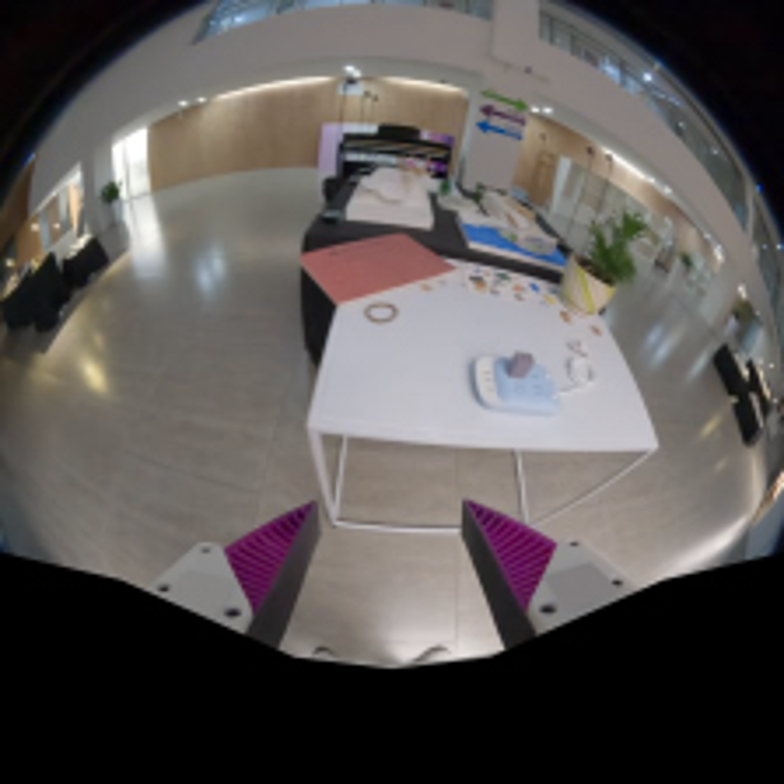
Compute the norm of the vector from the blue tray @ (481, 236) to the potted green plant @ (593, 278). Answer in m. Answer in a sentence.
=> I get 0.50 m.
